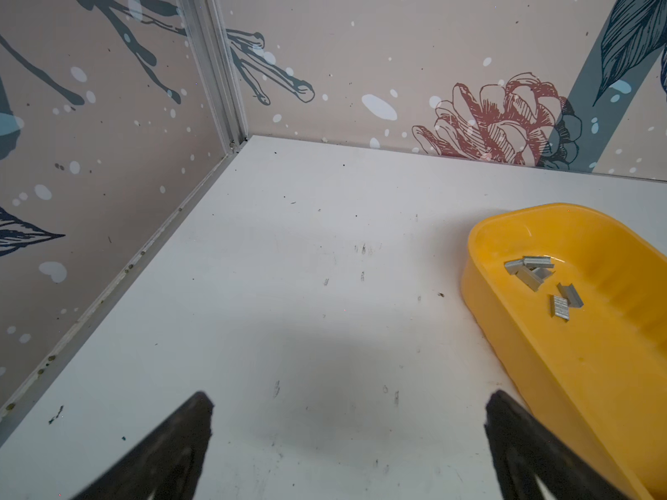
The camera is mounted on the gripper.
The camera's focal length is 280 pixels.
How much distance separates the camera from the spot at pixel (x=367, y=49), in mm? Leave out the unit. 418
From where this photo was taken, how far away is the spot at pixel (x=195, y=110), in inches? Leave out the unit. 18.2
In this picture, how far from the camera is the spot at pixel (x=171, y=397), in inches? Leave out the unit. 9.4
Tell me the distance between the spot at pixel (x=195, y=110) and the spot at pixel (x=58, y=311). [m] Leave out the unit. 0.317
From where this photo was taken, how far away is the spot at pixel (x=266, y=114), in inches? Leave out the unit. 20.5
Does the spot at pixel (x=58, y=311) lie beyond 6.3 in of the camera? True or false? True.
